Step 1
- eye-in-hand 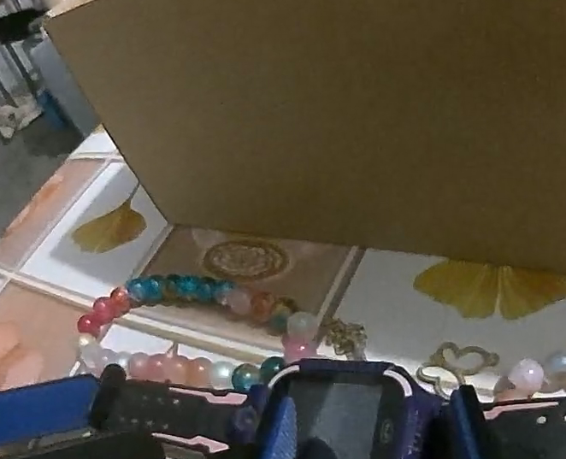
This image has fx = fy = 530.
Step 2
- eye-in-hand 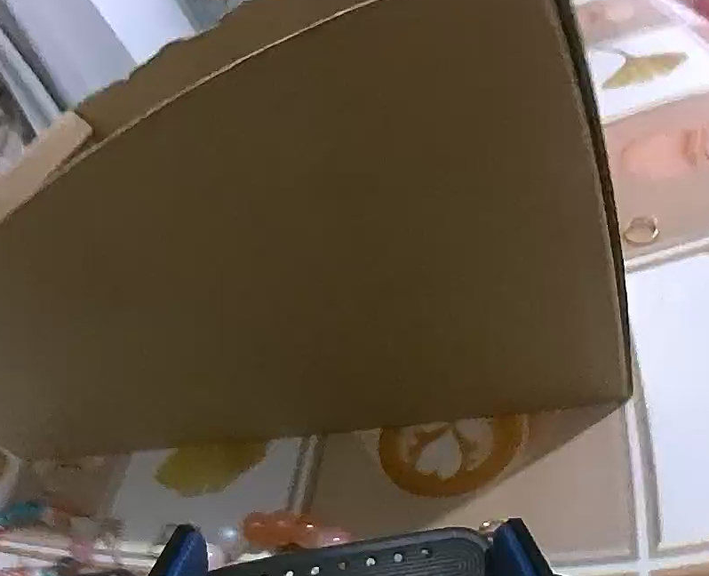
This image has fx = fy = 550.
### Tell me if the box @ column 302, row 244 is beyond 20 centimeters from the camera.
No

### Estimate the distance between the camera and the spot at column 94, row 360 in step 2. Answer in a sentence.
It's roughly 15.9 centimeters from the lens.

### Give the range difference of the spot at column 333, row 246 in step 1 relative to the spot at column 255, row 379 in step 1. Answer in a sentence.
I'd say 3.9 centimeters.

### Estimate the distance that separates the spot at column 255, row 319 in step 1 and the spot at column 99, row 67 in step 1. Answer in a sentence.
I get 10.8 centimeters.

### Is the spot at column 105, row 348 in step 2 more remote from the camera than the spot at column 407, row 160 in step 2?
Yes

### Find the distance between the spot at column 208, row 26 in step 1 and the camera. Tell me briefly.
Depth: 13.8 centimeters.

